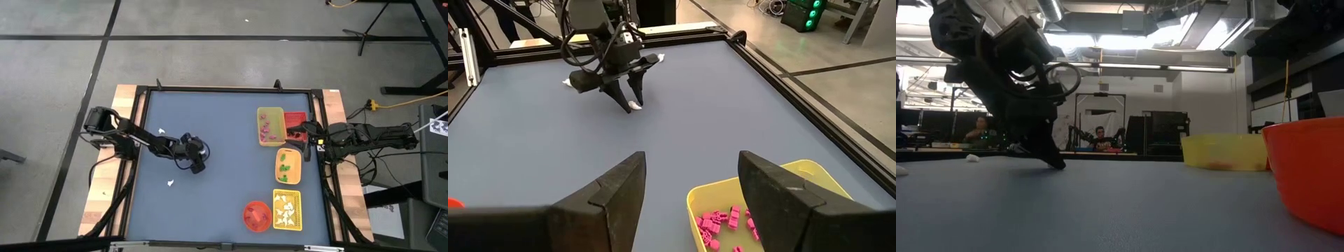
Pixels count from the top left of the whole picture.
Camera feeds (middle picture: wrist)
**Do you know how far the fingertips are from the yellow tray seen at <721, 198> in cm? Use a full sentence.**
Measured at the fingertips, my distance to the yellow tray seen at <721, 198> is 21.2 centimetres.

